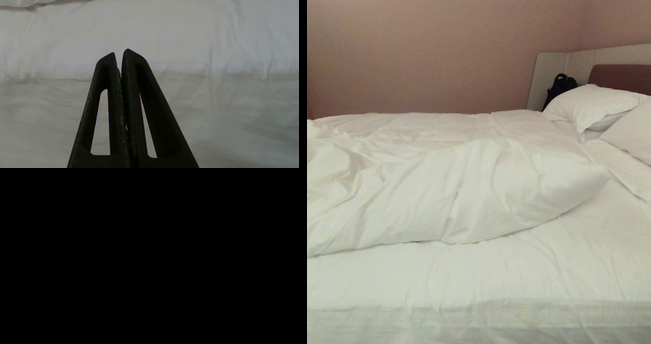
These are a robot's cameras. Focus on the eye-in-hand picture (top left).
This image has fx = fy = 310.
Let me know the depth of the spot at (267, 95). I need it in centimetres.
44.7 centimetres.
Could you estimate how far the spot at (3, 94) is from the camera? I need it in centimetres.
38.9 centimetres.
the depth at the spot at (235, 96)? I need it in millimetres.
440 millimetres.
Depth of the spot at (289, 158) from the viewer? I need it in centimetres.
50.6 centimetres.
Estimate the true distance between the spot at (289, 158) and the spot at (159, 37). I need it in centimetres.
27.2 centimetres.
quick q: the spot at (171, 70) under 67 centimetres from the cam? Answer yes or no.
Yes.
